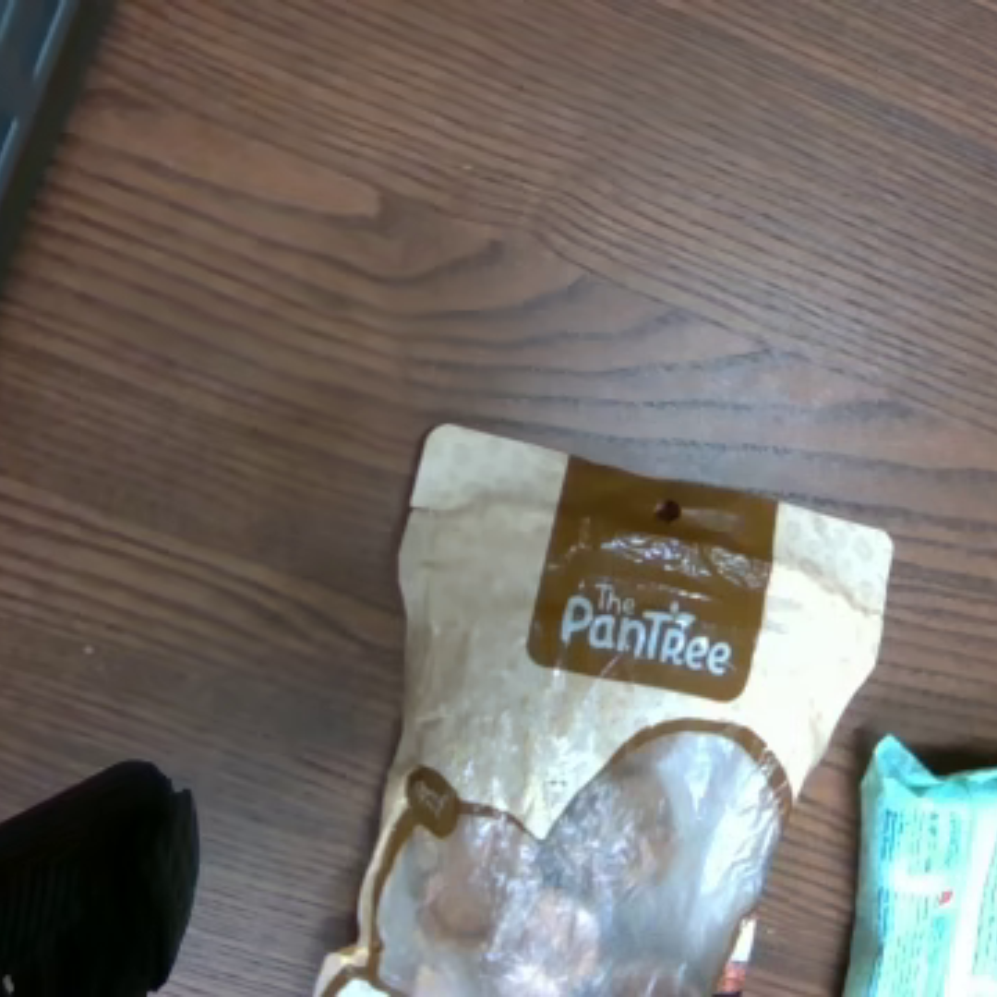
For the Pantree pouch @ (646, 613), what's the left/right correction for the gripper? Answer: 1.0 cm right
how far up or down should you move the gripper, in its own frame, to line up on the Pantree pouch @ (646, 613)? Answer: 7.7 cm down
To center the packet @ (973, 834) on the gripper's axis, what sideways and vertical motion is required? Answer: 11.6 cm right / 15.2 cm down
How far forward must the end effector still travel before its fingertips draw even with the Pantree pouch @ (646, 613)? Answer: roughly 15.7 cm
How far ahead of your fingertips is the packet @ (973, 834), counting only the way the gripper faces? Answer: roughly 14.2 cm
